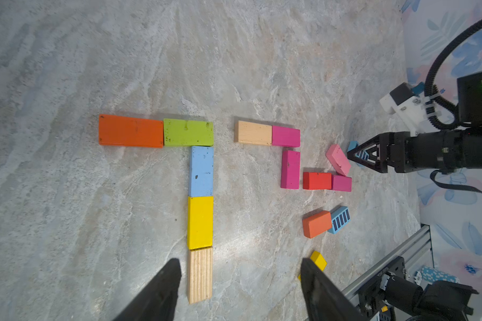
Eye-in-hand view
displacement to the orange block at (126, 131), fingertip origin, gripper axes
Roughly is fine. Say it as you would aloud.
Left: twelve centimetres / up: three centimetres / forward: thirteen centimetres.

Is the gripper currently to the right of the red block at (315, 180), so that it must move left? Return a boolean.
False

how far is the hand from the magenta stem block at (285, 136) at the finger tips
Roughly is fine. Say it as you would aloud.
Twenty-three centimetres.

Teleop check — nudging the hand 10 centimetres forward, would it still be short of the pink block at (290, 166)? Return a boolean.
True

What lateral offset separates the pink block at (290, 166) from the gripper's fingertips? Roughly is fine. Say it as you would aloud.
Right: eight centimetres.

How far does the hand have to reach forward to get level with the red block at (315, 180)? Roughly is fine. Say it as you would aloud.
Twenty-one centimetres.

